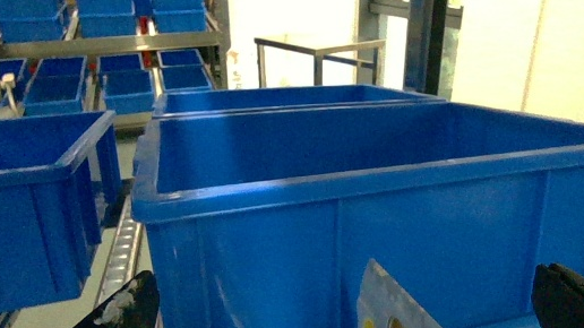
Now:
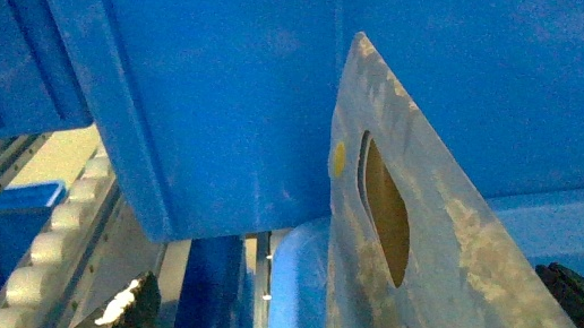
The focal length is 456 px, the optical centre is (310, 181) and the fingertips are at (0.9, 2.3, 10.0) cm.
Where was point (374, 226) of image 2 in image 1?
out of view
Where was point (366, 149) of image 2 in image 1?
[389, 325]
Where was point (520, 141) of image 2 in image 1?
[444, 298]
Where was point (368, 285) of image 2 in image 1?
out of view
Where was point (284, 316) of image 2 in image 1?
out of view
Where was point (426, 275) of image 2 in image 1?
out of view
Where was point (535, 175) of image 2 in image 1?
[456, 318]
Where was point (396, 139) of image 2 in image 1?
[416, 324]
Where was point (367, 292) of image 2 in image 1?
out of view
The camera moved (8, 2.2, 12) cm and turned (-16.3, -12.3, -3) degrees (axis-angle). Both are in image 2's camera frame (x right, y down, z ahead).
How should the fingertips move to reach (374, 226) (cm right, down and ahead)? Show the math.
In image 1: out of view, so can't triangulate
Estimated depth: about 11.4 cm
Right of the camera = (x - centre x) * depth / focal length = (374 - 310) * 11.4 / 456 = 1.6 cm
Down from the camera = (y - centre y) * depth / focal length = (226 - 181) * 11.4 / 456 = 1.1 cm
From the fingertips = (right, down, depth) - fingertips = (1.6, 1.1, 11.4) - (0.9, 2.3, 10.0) = (0.7, -1.2, 1.4) cm
If I closed now, would that point be between the fingertips? no
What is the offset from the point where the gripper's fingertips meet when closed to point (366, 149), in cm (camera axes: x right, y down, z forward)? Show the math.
In image 1: (389, 325)
Lens distortion: small
Without the rotation = (389, 325) rotated by (16.3, 12.3, 3) degrees = (485, 201)
Disparity in x = 485 - 366 = 119 px
Pixels from centre = 485 - 310 = 175 px
Depth = (focal length * move right - pixels from centre * move ahead) / disparity = (456 * 8 - 175 * 12) / 119 = (3648 - 2100) / 119 = 1548 / 119 = 13.0 cm
Right of the camera = (x - centre x) * depth / focal length = (366 - 310) * 13.0 / 456 = 1.6 cm
Down from the camera = (y - centre y) * depth / focal length = (149 - 181) * 13.0 / 456 = -0.9 cm
From the fingertips = (right, down, depth) - fingertips = (1.6, -0.9, 13.0) - (0.9, 2.3, 10.0) = (0.7, -3.2, 3.0) cm
If I closed now, would that point be between the fingertips? no
